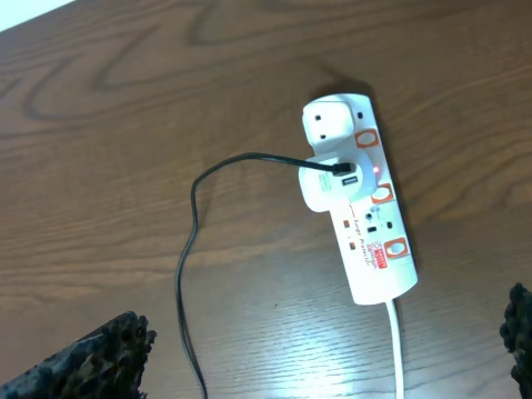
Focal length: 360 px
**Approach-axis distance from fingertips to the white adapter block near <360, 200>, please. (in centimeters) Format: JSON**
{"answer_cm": 24.4}

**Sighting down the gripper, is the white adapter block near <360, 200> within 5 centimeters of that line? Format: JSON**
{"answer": false}

